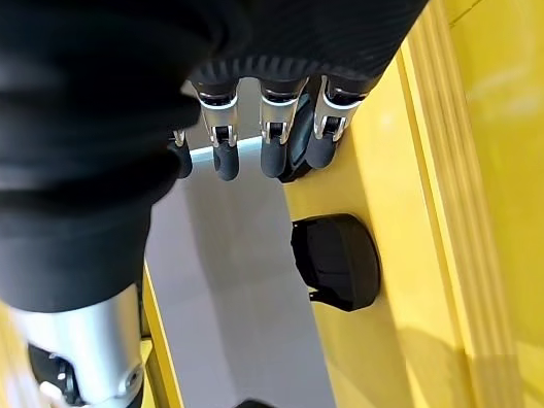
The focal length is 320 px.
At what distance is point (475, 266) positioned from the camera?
0.25m

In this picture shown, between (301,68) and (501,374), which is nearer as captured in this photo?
(301,68)

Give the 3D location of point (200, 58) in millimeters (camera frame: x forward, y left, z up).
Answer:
(62, 13, 27)

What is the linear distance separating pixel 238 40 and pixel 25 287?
0.06 m

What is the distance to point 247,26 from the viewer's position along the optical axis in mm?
65

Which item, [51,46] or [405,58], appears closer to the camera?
[51,46]

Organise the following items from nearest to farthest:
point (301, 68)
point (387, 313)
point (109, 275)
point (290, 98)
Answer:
point (109, 275) < point (301, 68) < point (290, 98) < point (387, 313)

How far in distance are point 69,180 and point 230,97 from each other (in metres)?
0.11

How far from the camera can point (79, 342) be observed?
6.5 cm

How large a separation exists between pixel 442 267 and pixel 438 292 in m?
0.03

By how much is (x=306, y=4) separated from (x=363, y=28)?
1.7cm

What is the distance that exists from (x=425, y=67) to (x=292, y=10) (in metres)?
0.20

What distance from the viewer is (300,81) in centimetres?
13.7

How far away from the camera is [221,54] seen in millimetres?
70

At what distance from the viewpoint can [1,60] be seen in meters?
0.04

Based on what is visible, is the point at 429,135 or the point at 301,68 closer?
the point at 301,68

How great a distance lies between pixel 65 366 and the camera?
0.07 m

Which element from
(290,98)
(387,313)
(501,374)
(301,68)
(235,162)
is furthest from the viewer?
(387,313)

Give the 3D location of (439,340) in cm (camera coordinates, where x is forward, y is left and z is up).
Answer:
(27.9, -14.2, -11.7)

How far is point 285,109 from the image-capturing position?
0.519 ft

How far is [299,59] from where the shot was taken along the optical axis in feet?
0.28

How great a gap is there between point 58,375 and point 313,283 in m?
0.51

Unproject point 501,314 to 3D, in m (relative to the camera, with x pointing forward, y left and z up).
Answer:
(0.252, -0.174, -0.085)
